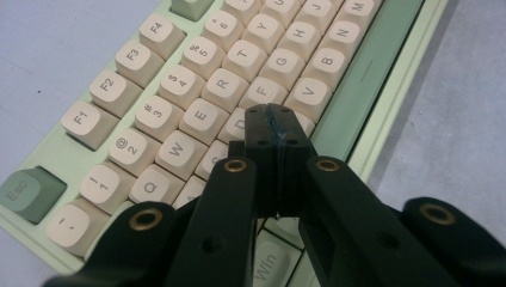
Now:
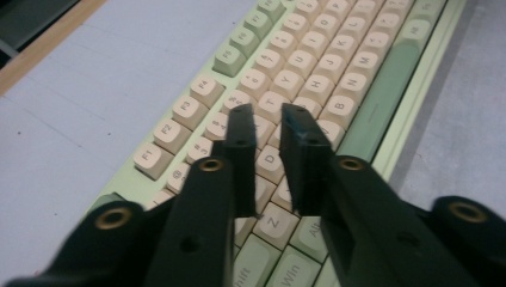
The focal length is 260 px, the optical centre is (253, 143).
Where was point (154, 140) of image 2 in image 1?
[92, 98]
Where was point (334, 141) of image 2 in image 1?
[319, 107]
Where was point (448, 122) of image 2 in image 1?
[443, 86]
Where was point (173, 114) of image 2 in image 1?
[117, 65]
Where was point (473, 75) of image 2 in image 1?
[472, 34]
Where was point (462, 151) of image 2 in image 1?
[457, 119]
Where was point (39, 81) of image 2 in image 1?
out of view
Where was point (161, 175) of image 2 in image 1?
[102, 144]
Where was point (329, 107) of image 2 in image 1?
[315, 62]
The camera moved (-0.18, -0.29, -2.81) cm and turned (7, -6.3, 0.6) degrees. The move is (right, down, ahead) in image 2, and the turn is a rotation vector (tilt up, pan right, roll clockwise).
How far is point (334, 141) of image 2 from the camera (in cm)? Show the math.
Same point in image 1: (319, 107)
Lens distortion: small
Without the rotation = (319, 107) rotated by (-7, 6.3, -0.6) degrees = (349, 137)
Parallax in x = 349 − 334 = 15 px
Pixels from centre = 349 − 253 = 96 px
Depth = (focal length × move right − pixels from centre × move ahead) ÷ parallax = (260 × (-0.18) − 96 × (-2.81)) ÷ 15 = (-46.8 − (-269.76)) ÷ 15 = 222.96 ÷ 15 = 14.9 cm
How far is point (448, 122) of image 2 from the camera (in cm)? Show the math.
Same point in image 1: (443, 86)
Lens distortion: small
Without the rotation = (443, 86) rotated by (-7, 6.3, -0.6) degrees = (486, 113)
Parallax in x = 486 − 448 = 38 px
Pixels from centre = 486 − 253 = 233 px
Depth = (focal length × move right − pixels from centre × move ahead) ÷ parallax = (260 × (-0.18) − 233 × (-2.81)) ÷ 38 = (-46.8 − (-654.73)) ÷ 38 = 607.93 ÷ 38 = 16.0 cm
